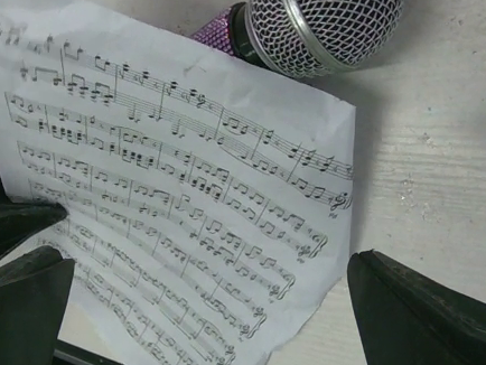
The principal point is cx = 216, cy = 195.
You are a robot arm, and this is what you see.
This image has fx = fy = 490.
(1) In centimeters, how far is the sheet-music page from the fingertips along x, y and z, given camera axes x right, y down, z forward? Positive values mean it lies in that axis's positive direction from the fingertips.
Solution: [-1.2, -4.1, 8.8]
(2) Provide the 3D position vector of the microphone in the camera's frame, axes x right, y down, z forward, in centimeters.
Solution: [3.3, -5.8, 16.3]
